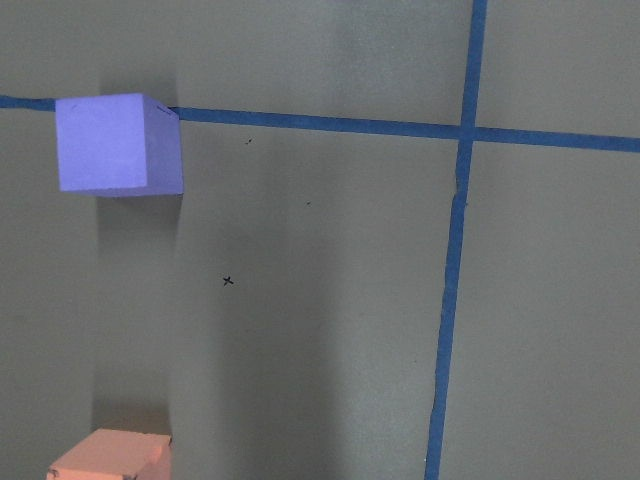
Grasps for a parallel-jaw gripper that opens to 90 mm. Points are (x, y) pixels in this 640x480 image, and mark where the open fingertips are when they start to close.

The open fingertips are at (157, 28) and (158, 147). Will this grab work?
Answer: No

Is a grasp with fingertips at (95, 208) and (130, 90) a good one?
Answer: Yes

